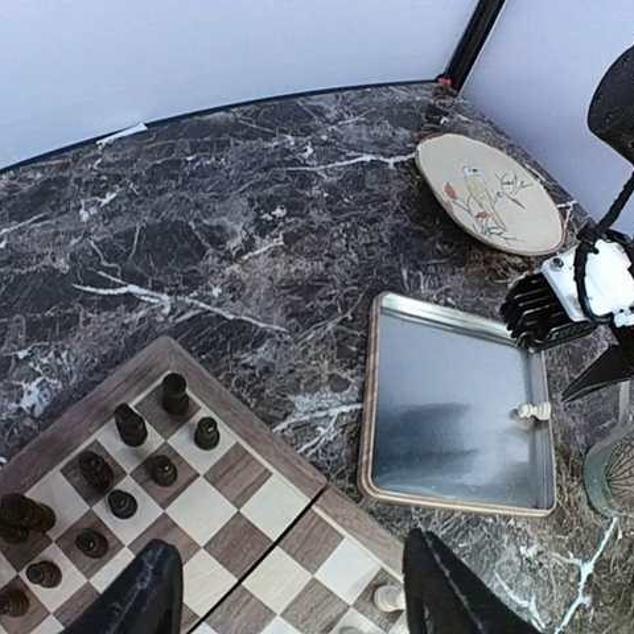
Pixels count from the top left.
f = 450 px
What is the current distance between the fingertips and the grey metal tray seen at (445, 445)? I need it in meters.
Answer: 0.259 meters
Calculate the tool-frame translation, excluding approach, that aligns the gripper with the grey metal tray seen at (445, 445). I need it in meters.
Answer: right: 0.119 meters; down: 0.130 meters
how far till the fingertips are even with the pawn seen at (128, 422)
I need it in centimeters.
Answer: 12.1 centimeters
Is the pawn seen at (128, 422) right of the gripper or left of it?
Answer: left
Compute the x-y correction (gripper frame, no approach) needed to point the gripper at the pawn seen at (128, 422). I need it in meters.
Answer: left: 0.084 meters; down: 0.054 meters
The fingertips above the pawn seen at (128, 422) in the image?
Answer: no
